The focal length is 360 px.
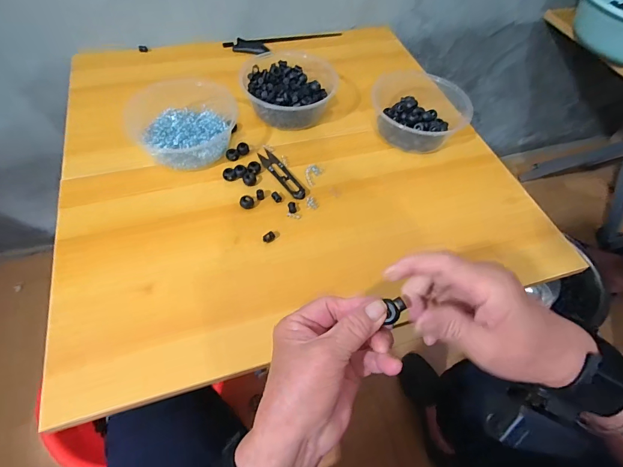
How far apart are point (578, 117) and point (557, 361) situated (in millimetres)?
1156

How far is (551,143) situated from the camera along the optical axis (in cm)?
117.7

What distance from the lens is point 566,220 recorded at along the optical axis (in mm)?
1262

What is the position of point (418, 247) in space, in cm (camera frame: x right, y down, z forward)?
(12.7, 1.7, 42.3)

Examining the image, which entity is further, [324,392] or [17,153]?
[17,153]

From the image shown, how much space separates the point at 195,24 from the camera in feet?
2.014

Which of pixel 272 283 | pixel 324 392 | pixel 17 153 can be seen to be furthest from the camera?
pixel 17 153

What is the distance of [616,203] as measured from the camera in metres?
0.935

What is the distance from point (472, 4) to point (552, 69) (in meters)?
0.369

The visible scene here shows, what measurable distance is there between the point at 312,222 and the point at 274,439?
0.266 m

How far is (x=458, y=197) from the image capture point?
1.548 ft

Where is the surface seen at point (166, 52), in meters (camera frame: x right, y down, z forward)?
(-0.251, -0.314, 0.619)

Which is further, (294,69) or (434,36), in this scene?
(434,36)

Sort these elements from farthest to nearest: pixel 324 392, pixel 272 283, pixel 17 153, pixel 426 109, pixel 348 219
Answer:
pixel 17 153
pixel 426 109
pixel 348 219
pixel 272 283
pixel 324 392

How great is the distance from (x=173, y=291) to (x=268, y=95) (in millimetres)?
305

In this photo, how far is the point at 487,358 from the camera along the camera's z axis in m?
0.217

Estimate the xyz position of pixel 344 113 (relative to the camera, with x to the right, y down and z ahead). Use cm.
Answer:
(5.2, -19.1, 56.6)

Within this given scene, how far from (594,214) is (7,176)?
161.3cm

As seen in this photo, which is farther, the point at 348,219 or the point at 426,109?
the point at 426,109

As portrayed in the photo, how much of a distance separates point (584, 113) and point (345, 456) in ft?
3.735

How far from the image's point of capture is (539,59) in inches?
36.26

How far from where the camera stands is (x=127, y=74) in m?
0.584

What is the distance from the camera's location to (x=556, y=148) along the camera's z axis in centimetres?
118.6
